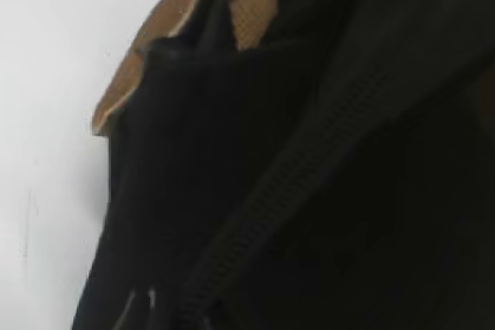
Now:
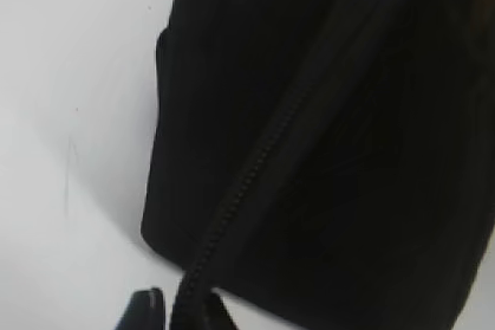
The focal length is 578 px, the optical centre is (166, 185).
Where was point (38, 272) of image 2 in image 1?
out of view
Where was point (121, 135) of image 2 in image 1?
[79, 188]
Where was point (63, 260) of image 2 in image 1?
[18, 325]
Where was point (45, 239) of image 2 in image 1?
[0, 303]
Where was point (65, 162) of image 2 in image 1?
[21, 219]
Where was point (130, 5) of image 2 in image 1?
[88, 53]
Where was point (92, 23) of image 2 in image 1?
[50, 73]
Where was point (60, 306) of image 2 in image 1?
out of view
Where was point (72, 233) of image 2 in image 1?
[28, 295]
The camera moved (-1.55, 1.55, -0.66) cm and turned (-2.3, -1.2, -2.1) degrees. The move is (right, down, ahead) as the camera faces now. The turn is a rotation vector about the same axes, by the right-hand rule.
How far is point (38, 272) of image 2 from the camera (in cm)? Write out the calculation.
In image 1: out of view, so can't triangulate
Depth ≈ 28.2 cm
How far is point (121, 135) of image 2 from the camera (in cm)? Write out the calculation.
In image 1: (79, 188)
Lens distortion: small
Corrected for the turn = (79, 188) rotated by (2.3, 1.2, 2.1) degrees = (92, 162)
Parallax in x = 92 - 121 = -29 px
Pixels from centre = 92 - 166 = -74 px
Depth = (focal length × move right - pixels from centre × move ahead) / parallax = (578 × (-1.55) - (-74) × (-0.66)) / (-29) = (-895.9 - 48.84) / (-29) = -944.74 / (-29) = 32.6 cm
